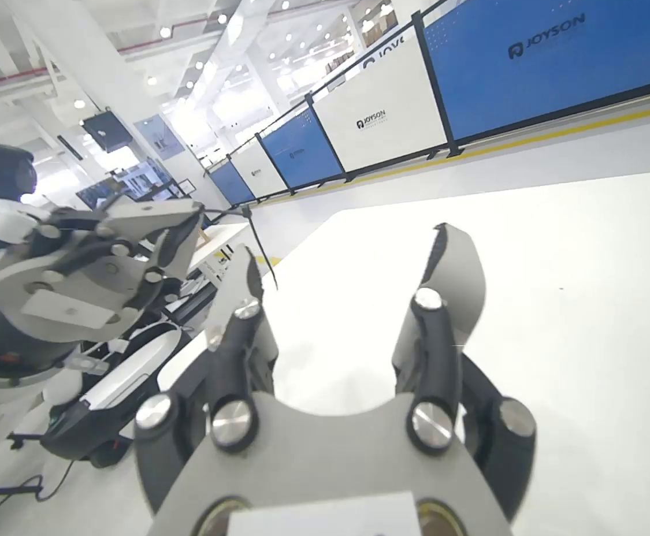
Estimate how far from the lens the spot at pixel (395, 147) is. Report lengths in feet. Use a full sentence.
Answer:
Looking through the camera, the spot at pixel (395, 147) is about 8.6 feet away.
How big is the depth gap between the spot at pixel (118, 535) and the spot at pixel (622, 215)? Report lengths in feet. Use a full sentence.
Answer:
The camera's distance to the spot at pixel (118, 535) is greater than its distance to the spot at pixel (622, 215) by 3.0 feet.
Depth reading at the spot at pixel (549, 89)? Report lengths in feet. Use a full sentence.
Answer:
The spot at pixel (549, 89) sits 5.3 feet from the camera.
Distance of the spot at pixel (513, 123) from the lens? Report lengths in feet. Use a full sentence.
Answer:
Along the camera's viewing axis, the spot at pixel (513, 123) is 6.1 feet out.
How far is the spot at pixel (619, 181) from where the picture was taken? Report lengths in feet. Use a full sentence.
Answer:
The spot at pixel (619, 181) appears at a camera distance of 1.0 feet.
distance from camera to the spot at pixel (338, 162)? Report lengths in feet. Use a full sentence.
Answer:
In this image, the depth of the spot at pixel (338, 162) is roughly 10.5 feet.
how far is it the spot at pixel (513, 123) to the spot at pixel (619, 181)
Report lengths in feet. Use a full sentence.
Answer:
A string stretched from the spot at pixel (513, 123) to the spot at pixel (619, 181) would measure 7.2 feet.
